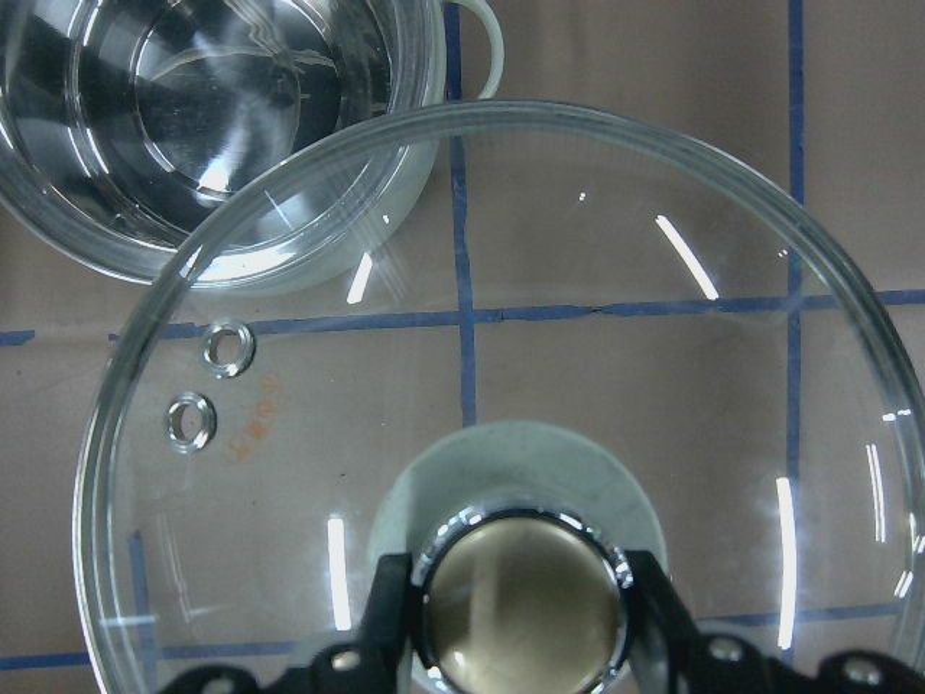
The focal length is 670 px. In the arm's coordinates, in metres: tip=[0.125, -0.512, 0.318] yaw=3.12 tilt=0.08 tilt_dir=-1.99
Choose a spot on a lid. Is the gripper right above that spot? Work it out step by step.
Lid: pixel (588, 273)
Spot straight below the gripper: (514, 589)
Offset right in the picture ≈ 0.084 m
Offset up in the picture ≈ 0.096 m
Picture right, in the arm's axes = (cos(yaw), sin(yaw)) = (cos(3.12), sin(3.12)) = (-1.000, 0.022)
Picture up, in the arm's axes = (-sin(yaw), cos(yaw)) = (-0.022, -1.000)
Move = offset right × picture right + offset up × picture up = 0.084 × (-1.000, 0.022) + 0.096 × (-0.022, -1.000) = (-0.086, -0.094) m
Goal = tip + move = (0.125, -0.512) + (-0.086, -0.094) = (0.039, -0.606) m
Length of the move = √((-0.086)² + (-0.094)²) = 0.127 m
Lined up (within 0.02 m)? 0.127 ≥ 0.02, so no
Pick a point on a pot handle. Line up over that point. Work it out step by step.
Pot handle: pixel (493, 28)
Spot straight below the gripper: (514, 589)
Offset right in the picture ≈ 0.013 m, ignoring height (the point only appears left of the landing spot because of the viewpoint)
Offset up in the picture ≈ 0.226 m
Picture right, in the arm's axes = (cos(yaw), sin(yaw)) = (cos(3.12), sin(3.12)) = (-1.000, 0.022)
Picture up, in the arm's axes = (-sin(yaw), cos(yaw)) = (-0.022, -1.000)
Move = offset right × picture right + offset up × picture up = 0.013 × (-1.000, 0.022) + 0.226 × (-0.022, -1.000) = (-0.018, -0.226) m
Goal = tip + move = (0.125, -0.512) + (-0.018, -0.226) = (0.107, -0.738) m
Length of the move = √((-0.018)² + (-0.226)²) = 0.227 m
Lined up before moving (within 0.02 m)? 0.227 ≥ 0.02, so no
